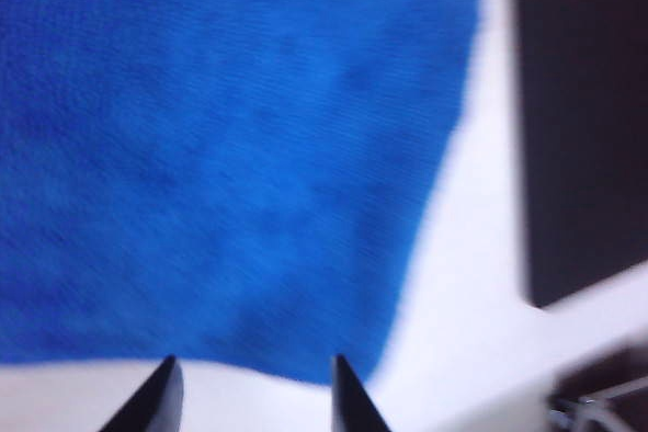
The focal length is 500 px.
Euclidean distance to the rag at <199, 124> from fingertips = 3.4 inches
